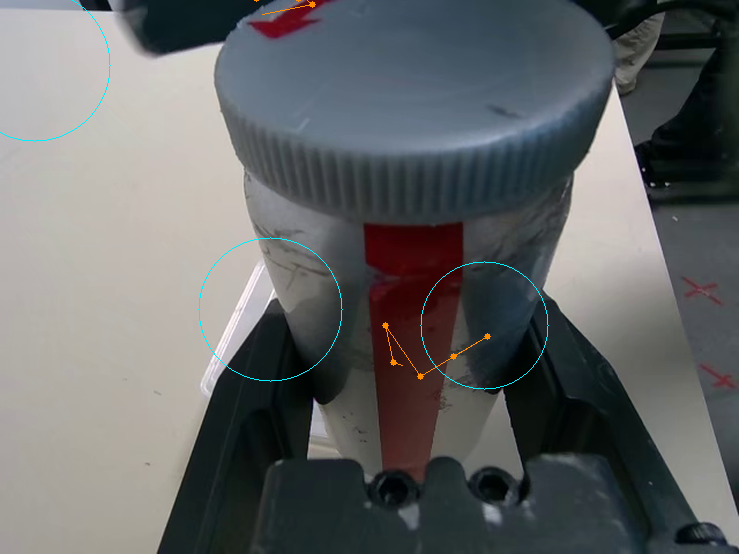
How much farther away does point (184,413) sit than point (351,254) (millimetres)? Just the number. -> 187
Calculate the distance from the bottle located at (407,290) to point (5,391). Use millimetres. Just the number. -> 296
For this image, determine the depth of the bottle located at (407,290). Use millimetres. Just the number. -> 64
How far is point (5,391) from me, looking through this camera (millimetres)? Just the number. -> 258
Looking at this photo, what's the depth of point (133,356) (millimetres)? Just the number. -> 274
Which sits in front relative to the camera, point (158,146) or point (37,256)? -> point (37,256)
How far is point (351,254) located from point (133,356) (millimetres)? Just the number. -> 260
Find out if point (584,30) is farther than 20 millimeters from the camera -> yes
